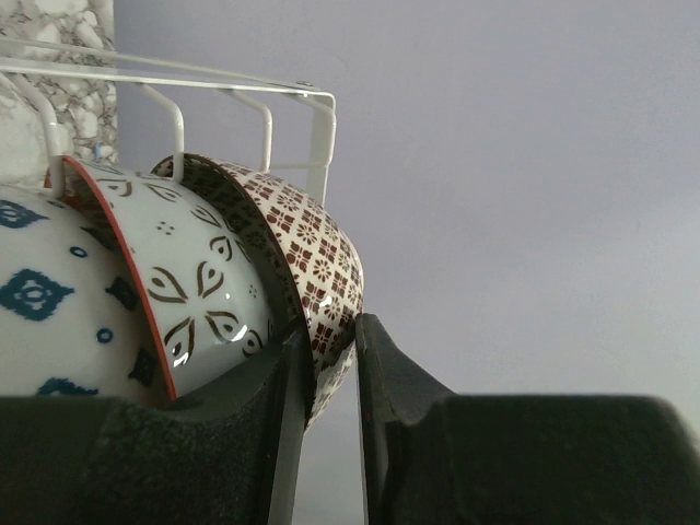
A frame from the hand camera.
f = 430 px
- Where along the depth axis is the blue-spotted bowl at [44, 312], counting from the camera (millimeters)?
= 84
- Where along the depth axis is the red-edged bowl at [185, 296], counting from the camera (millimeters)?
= 100
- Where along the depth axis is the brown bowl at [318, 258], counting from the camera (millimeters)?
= 134
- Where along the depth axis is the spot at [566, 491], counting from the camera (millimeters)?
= 30
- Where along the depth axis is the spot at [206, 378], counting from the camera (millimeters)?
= 100
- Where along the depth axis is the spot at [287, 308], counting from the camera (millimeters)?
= 127
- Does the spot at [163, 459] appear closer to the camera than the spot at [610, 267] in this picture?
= yes
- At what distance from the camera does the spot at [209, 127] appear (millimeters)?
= 448
